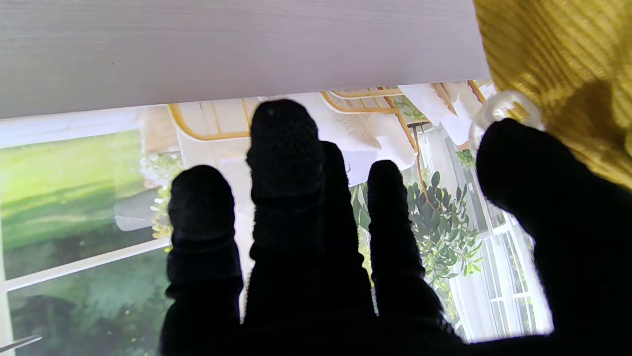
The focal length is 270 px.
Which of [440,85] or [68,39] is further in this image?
[440,85]

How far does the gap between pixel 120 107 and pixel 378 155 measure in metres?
0.493

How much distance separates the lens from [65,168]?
35.7 cm

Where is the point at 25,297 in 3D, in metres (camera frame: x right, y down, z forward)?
(-0.349, 0.144, 0.310)

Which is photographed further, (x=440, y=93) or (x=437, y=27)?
(x=440, y=93)

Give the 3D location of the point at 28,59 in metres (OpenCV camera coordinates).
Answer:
(-0.274, -0.108, 0.246)

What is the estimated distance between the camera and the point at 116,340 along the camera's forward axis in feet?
1.118

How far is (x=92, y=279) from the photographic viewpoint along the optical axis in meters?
0.342

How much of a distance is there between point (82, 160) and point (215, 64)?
0.229 metres

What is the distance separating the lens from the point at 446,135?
814 mm

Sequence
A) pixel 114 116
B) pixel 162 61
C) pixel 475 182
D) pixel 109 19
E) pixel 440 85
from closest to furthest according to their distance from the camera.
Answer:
pixel 109 19
pixel 162 61
pixel 114 116
pixel 440 85
pixel 475 182

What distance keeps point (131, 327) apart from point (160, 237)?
4.60 inches

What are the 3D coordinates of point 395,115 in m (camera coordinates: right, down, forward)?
(0.190, -0.155, 0.696)

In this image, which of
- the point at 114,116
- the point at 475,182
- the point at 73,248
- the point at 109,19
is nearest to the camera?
the point at 109,19

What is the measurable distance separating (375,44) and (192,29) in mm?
259

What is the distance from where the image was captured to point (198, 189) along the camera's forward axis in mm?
76

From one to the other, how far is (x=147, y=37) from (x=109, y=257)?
284 millimetres

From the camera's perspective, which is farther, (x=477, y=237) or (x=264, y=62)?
(x=477, y=237)

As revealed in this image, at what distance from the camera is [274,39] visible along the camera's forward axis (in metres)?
0.327

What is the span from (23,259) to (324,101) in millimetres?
523

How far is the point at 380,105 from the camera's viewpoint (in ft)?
2.212

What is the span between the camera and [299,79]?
18.22 inches

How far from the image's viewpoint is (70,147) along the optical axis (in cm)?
36.5
